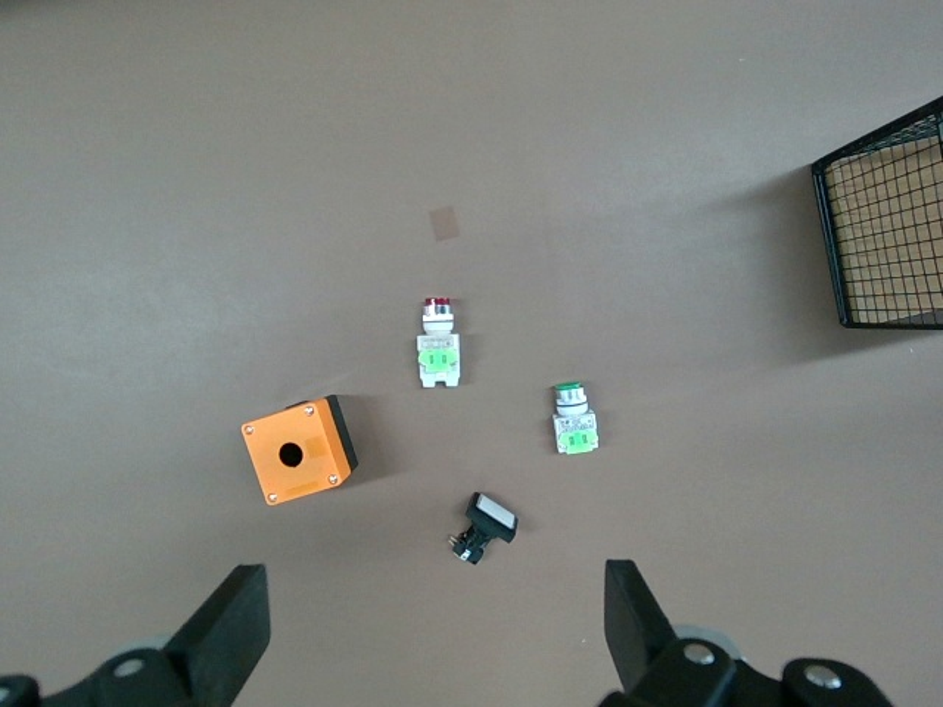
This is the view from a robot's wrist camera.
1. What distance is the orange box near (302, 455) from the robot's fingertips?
Roughly 368 millimetres
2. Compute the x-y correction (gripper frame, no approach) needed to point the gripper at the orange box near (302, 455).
Left: 143 millimetres, then down: 52 millimetres
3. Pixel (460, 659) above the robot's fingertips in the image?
No
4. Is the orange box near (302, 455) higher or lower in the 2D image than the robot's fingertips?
Higher
